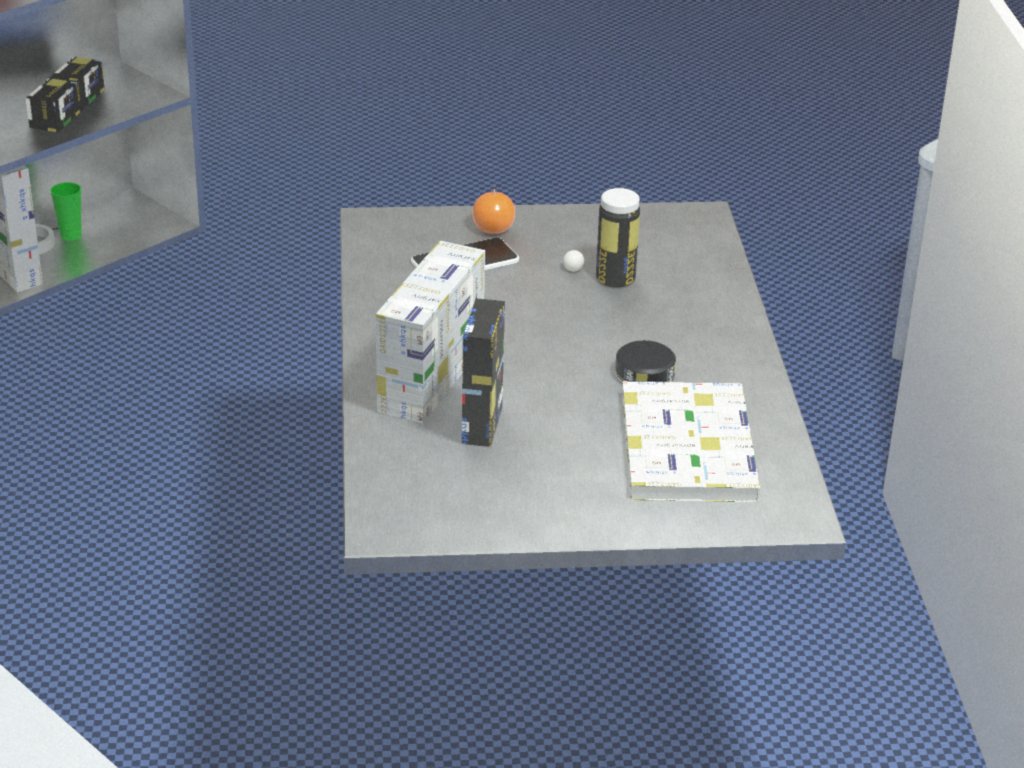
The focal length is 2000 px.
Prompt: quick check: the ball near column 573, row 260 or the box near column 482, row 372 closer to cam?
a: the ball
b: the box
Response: b

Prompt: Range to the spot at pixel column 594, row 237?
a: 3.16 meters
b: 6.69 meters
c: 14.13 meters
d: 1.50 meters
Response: a

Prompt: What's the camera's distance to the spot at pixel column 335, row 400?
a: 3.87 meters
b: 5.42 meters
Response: a

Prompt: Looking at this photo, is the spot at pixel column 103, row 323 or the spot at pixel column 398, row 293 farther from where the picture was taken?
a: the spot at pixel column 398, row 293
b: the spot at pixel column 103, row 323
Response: b

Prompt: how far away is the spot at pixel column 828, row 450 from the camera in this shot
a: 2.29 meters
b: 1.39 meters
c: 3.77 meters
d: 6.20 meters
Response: c

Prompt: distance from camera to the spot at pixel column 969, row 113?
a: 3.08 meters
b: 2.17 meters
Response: a

